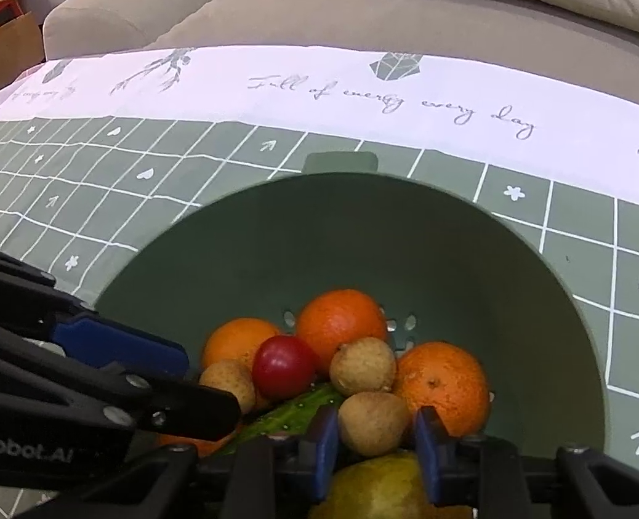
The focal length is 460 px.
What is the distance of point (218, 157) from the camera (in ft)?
1.174

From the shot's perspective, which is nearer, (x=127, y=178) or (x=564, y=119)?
(x=564, y=119)

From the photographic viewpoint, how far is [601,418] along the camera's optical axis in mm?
113

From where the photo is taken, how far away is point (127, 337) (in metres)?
0.160

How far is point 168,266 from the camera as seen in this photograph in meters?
0.200

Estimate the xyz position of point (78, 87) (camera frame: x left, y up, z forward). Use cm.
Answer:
(34.0, 24.4, 54.9)

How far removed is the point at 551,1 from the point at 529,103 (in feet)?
0.731

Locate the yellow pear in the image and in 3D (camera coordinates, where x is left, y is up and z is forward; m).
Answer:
(373,499), at (-0.016, -0.075, 0.131)

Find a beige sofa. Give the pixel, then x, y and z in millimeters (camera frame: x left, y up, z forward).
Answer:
[447,22], at (-133, 270, 456)

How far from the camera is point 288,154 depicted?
34.4 centimetres

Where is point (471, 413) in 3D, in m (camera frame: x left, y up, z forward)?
(-0.060, -0.061, 0.169)

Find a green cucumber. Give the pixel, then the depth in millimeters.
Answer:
[287,413], 170 millimeters

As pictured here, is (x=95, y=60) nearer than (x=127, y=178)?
No

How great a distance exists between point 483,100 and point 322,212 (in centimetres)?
23.0

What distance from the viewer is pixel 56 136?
18.44 inches

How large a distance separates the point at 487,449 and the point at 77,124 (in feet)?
1.766

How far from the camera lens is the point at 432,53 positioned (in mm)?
422

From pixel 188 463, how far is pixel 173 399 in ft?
0.167

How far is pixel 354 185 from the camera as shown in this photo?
7.75 inches

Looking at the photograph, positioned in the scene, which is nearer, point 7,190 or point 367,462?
point 367,462

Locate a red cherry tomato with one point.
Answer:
[285, 367]
